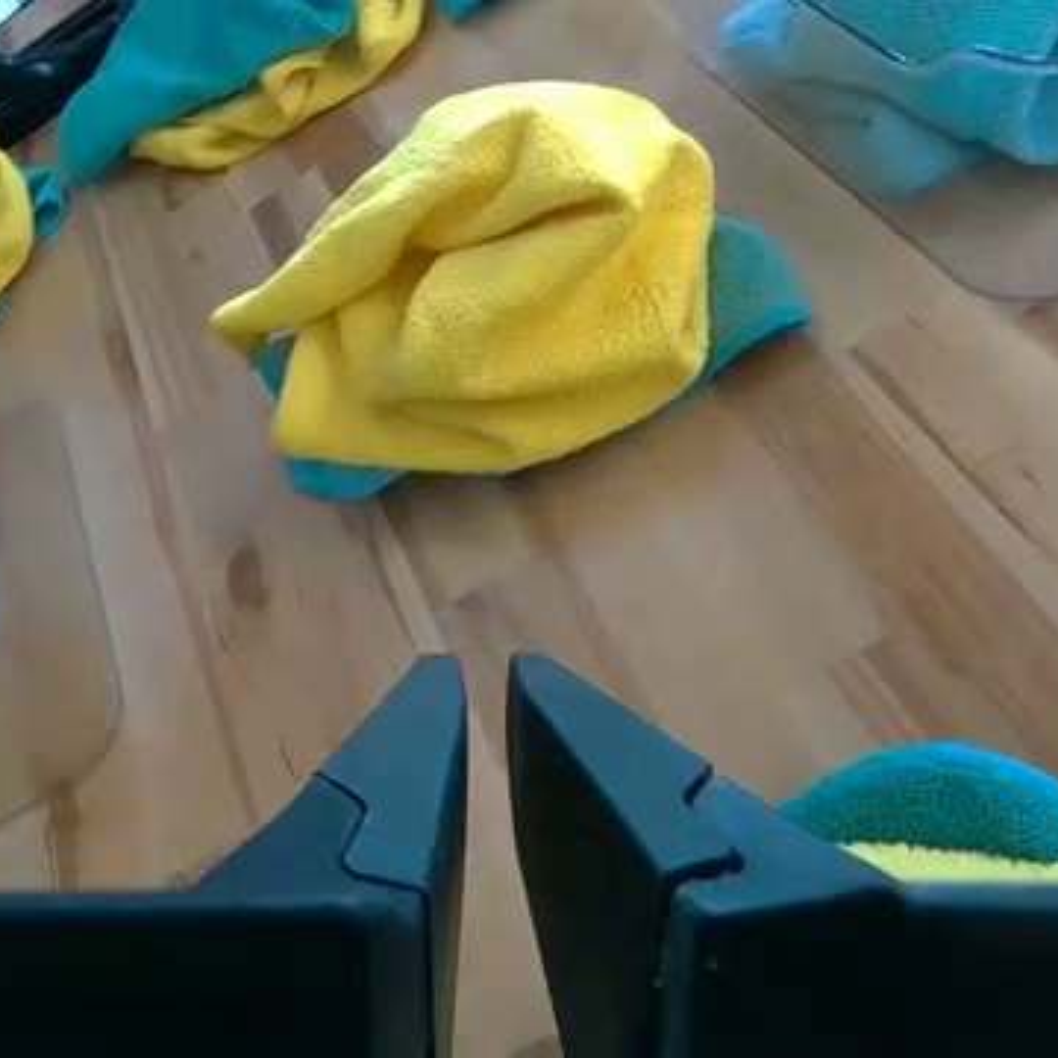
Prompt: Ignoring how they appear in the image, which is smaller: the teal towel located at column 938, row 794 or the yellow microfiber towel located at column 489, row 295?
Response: teal towel

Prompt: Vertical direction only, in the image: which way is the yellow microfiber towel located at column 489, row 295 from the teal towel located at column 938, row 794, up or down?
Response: up

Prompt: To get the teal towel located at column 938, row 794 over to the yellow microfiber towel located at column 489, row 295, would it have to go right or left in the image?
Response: left

